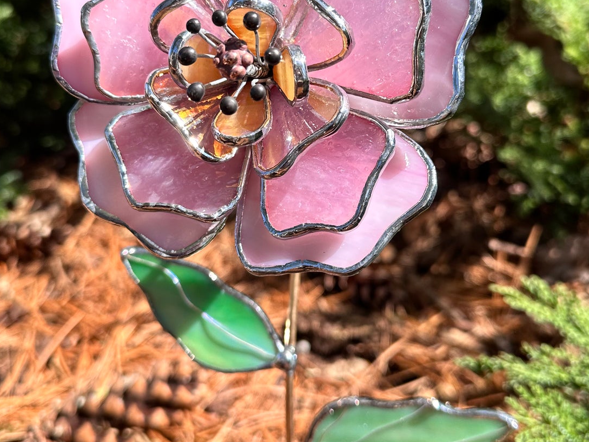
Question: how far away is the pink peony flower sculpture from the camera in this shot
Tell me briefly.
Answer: Around 29.4 cm.

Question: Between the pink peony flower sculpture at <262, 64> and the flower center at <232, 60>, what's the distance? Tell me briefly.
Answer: Roughly 1.1 cm.

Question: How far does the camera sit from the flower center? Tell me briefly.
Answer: Around 29.0 cm.

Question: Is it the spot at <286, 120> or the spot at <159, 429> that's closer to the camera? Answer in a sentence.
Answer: The spot at <286, 120> is closer to the camera.

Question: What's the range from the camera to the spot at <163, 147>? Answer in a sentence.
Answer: That's 30.1 cm.

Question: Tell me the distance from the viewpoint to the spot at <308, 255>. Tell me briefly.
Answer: Maybe 28.3 cm.

